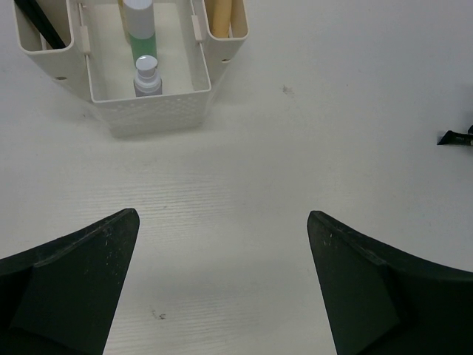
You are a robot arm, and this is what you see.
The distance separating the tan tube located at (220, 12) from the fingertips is 9.6 in.
